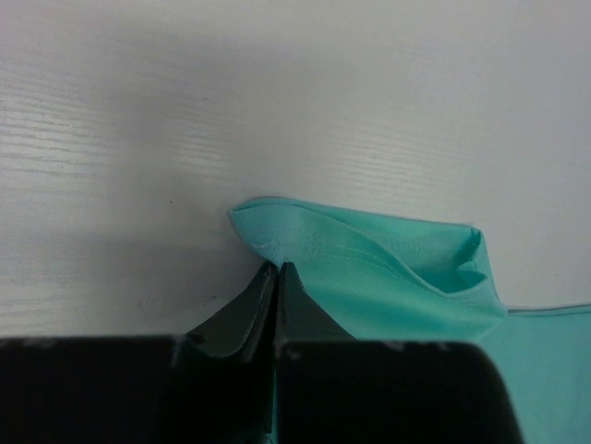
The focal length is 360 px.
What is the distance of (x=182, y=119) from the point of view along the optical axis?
12.5cm

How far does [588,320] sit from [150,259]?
0.974 ft

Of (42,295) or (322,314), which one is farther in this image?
(42,295)

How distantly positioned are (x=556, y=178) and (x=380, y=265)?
0.12 m

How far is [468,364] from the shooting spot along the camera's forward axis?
0.03 meters

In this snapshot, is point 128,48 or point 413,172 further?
point 413,172

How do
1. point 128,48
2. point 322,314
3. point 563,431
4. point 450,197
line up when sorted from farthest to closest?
1. point 563,431
2. point 450,197
3. point 128,48
4. point 322,314

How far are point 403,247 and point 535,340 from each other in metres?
0.14

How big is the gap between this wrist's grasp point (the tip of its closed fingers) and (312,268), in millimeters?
15

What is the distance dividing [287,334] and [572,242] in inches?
9.21

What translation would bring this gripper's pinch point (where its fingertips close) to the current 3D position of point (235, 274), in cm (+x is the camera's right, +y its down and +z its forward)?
(-1.8, 0.2, -0.3)

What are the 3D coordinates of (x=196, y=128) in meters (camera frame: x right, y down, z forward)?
(-0.034, -0.034, 0.127)

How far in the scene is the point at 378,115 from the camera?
0.15 meters

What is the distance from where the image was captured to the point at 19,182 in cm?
11.1

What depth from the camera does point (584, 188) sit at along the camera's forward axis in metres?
0.22

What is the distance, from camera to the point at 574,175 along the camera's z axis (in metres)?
0.21

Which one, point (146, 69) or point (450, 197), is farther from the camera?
point (450, 197)

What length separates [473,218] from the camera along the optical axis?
7.46 inches

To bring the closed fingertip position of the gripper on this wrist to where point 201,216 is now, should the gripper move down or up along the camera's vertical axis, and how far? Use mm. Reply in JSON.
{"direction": "up", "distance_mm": 21}

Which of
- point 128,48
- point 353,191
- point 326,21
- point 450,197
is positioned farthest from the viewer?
point 450,197

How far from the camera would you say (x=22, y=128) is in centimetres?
10.8

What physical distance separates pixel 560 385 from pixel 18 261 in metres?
0.34

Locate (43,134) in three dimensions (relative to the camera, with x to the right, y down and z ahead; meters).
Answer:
(-0.077, -0.028, 0.111)

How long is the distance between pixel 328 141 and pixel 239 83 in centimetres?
4.2

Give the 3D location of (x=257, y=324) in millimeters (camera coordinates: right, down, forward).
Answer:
(-8, 22, 84)

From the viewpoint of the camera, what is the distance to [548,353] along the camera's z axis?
0.25 m

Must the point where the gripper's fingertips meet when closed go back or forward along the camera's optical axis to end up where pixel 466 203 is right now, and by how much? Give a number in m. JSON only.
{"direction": "forward", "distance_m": 0.036}
